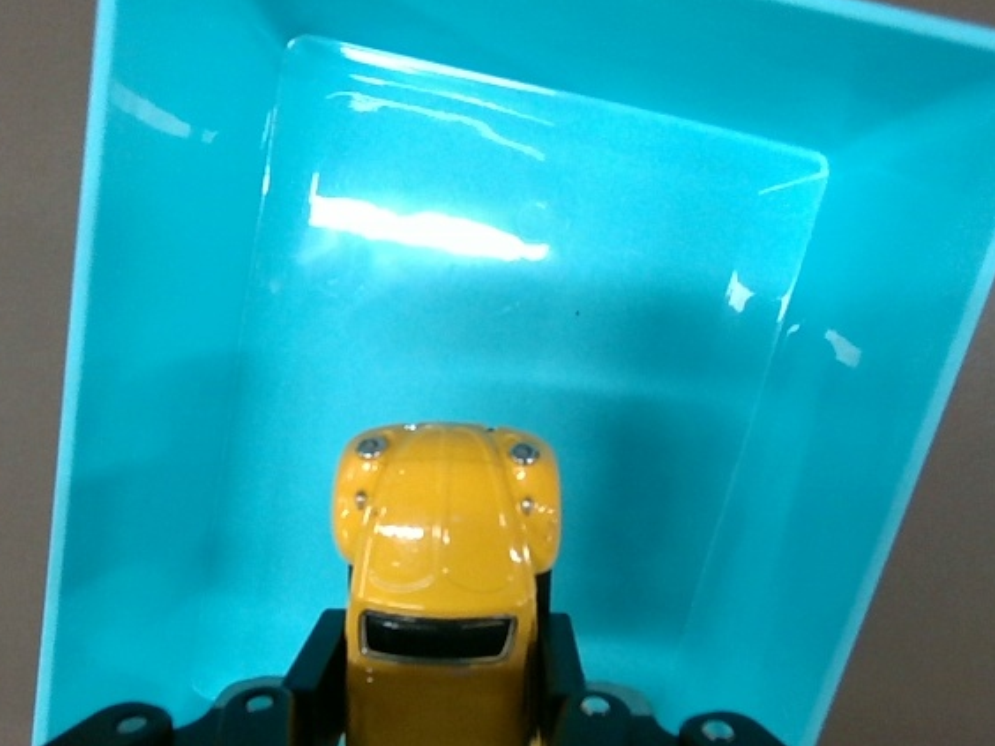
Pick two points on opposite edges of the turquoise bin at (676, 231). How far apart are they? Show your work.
Actual span ≈ 24.6 cm
Edges: (70, 359), (955, 373)
Span in pixels = sqrt((955 - 70)^2 + (373 - 359)^2) = 885 px
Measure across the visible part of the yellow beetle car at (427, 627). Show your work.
Actual span ≈ 3.8 cm
Edges: (346, 627), (537, 627)
Span in pixels = 537 - 346 = 191 px
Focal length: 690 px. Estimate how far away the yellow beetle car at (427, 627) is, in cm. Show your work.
Depth = focal length * actual span / span in pixels = 690 * 3.8 / 191 = 13.7 cm
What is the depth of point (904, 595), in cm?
30.2
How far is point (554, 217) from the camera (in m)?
0.274
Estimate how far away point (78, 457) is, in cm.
19.4
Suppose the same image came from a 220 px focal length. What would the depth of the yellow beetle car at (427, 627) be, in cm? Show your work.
Depth = focal length * actual span / span in pixels = 220 * 3.8 / 191 = 4.4 cm
